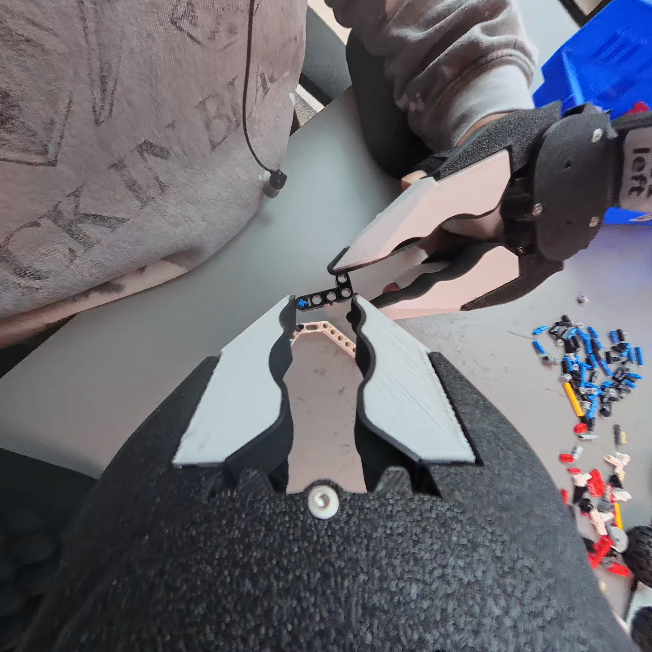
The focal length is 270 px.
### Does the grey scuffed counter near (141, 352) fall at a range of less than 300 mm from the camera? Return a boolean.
True

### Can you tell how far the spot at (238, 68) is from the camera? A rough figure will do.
163 mm.

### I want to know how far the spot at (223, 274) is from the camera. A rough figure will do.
212 mm.

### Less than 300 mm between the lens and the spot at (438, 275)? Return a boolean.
True

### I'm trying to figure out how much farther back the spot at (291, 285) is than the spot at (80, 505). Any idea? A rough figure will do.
75 mm.

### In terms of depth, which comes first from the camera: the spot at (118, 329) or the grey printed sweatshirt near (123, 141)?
The grey printed sweatshirt near (123, 141).

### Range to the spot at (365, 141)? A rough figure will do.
275 mm.

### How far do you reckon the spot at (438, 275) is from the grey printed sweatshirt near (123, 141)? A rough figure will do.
177 mm.

